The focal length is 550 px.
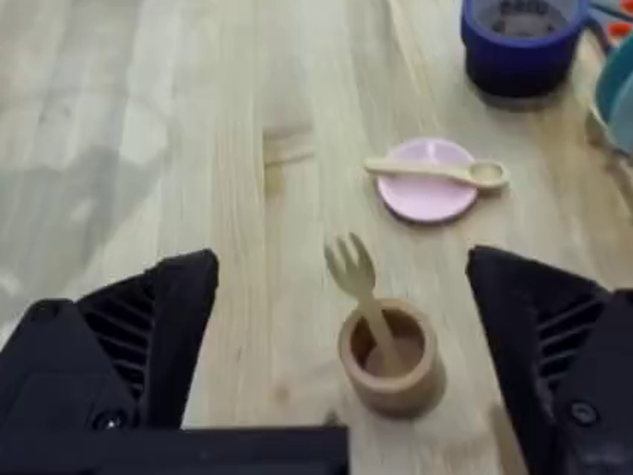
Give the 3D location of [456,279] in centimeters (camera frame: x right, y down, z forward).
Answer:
(10.2, 3.0, 39.3)

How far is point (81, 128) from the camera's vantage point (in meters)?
0.54

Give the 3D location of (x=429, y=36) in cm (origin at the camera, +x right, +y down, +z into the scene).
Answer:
(10.9, -19.4, 51.7)

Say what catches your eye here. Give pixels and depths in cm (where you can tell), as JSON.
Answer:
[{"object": "cup", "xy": [387, 365], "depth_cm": 34.8}, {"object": "spoon", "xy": [437, 171], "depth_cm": 42.1}, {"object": "fork", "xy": [361, 286]}]

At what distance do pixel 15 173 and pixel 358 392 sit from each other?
1.282 ft

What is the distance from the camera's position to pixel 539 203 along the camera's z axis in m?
0.41

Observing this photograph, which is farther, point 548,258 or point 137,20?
point 137,20

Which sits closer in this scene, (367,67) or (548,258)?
(548,258)

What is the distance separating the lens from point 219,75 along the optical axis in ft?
1.78

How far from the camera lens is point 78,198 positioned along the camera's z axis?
19.52 inches

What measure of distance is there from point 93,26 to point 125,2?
0.05m

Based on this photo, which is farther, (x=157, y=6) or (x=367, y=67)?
(x=157, y=6)

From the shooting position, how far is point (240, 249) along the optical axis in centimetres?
43.8

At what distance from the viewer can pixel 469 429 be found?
1.131 feet

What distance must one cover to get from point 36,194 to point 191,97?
16.7 centimetres

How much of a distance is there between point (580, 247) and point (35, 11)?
2.138 ft

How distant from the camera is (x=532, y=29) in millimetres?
478

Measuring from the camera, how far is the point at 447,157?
1.431 feet
